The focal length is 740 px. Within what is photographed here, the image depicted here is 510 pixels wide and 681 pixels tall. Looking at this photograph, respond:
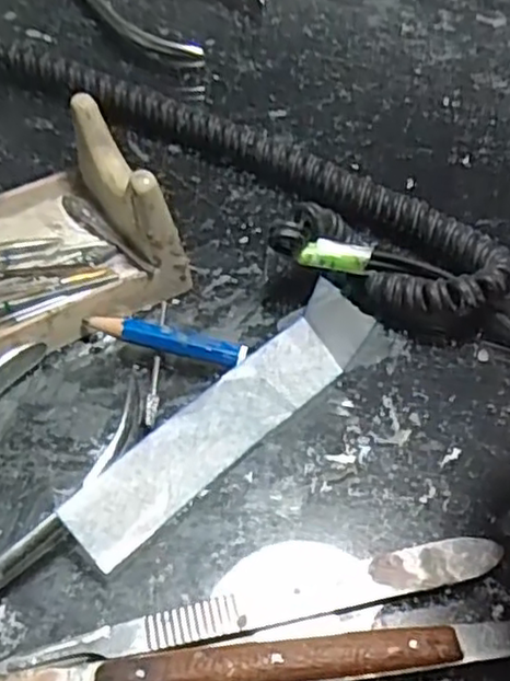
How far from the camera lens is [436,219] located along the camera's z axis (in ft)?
0.847

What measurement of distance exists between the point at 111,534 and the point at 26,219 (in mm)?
121

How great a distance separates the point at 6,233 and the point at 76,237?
0.026 meters

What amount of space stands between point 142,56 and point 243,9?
62mm

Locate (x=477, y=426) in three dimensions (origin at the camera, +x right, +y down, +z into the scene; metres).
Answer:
(0.066, 0.026, 0.221)

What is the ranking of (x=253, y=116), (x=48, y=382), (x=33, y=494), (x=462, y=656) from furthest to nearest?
(x=253, y=116) → (x=48, y=382) → (x=33, y=494) → (x=462, y=656)

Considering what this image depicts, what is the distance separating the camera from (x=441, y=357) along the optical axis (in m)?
0.237

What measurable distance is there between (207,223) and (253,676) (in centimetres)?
15.7

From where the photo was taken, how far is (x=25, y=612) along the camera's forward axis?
0.599 feet

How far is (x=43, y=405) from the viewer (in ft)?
0.727

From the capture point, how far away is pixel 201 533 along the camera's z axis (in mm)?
196

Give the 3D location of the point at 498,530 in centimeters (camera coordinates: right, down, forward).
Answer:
(6.7, 5.2, 20.1)

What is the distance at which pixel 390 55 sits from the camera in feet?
1.114

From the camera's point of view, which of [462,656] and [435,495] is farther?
[435,495]

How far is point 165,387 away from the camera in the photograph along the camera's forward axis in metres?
0.228

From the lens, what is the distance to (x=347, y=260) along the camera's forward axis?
0.770ft

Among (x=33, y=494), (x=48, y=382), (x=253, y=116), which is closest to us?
(x=33, y=494)

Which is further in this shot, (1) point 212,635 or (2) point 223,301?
(2) point 223,301

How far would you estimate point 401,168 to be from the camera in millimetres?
293

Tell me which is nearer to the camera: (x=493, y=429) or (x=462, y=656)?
(x=462, y=656)

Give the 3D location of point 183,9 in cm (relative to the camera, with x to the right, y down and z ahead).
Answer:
(-3.4, -15.6, 35.8)

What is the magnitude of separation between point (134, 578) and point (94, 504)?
0.071 ft
